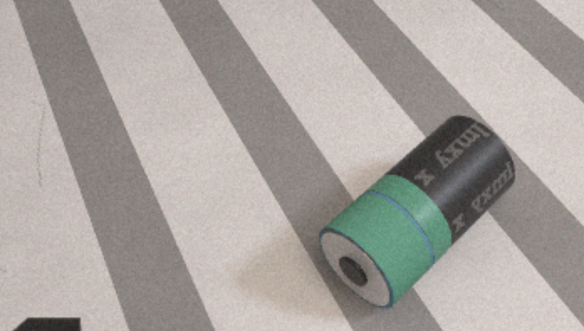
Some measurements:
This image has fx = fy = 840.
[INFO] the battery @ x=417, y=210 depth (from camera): 20.6 cm
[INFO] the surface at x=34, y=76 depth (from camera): 31.6 cm
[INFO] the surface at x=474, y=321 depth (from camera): 20.8 cm
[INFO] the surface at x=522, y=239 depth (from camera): 22.2 cm
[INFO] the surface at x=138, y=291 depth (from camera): 23.8 cm
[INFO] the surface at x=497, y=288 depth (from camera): 21.4 cm
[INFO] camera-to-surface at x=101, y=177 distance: 27.3 cm
